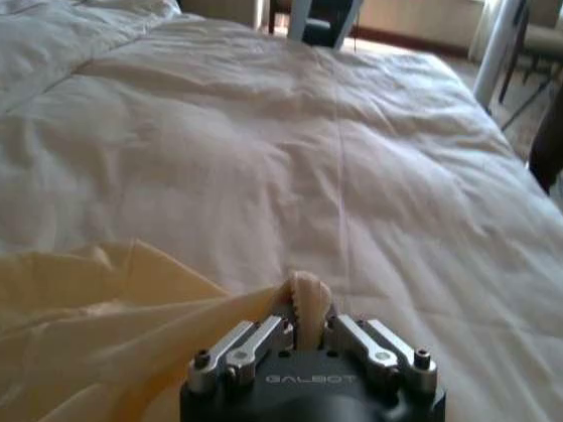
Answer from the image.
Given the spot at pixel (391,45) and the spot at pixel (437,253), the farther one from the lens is the spot at pixel (391,45).
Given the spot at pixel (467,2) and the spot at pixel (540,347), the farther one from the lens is the spot at pixel (467,2).
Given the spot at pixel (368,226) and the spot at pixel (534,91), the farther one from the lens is the spot at pixel (534,91).
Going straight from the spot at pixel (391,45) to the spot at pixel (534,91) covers 1.49 m.
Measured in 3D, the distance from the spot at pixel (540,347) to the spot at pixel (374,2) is 3.88 m.
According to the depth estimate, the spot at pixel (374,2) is 3.67 m from the camera.
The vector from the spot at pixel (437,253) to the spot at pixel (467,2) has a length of 4.03 m.
